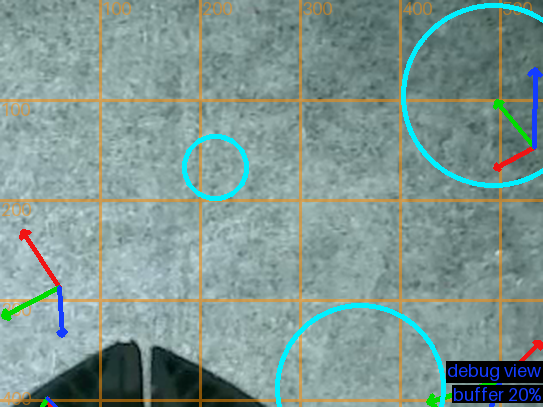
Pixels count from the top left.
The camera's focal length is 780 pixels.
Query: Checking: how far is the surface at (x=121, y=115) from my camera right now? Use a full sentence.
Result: The scene depth at the surface at (x=121, y=115) is 8.4 inches.
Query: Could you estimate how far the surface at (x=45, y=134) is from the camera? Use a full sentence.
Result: The surface at (x=45, y=134) appears at a camera distance of 8.4 inches.
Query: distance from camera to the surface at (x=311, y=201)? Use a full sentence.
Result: The z-distance from the camera to the surface at (x=311, y=201) is 8.7 inches.
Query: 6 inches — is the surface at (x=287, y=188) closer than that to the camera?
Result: No
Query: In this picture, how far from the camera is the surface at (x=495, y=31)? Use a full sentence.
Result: The scene depth at the surface at (x=495, y=31) is 8.5 inches.
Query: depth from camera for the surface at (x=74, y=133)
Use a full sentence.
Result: The camera sees the surface at (x=74, y=133) at a depth of 8.4 inches.
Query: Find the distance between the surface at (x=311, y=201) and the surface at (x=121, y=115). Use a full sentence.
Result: The distance separating the surface at (x=311, y=201) and the surface at (x=121, y=115) is roughly 2.3 inches.
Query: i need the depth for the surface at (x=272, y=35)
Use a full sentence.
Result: The surface at (x=272, y=35) is at a depth of 8.3 inches.
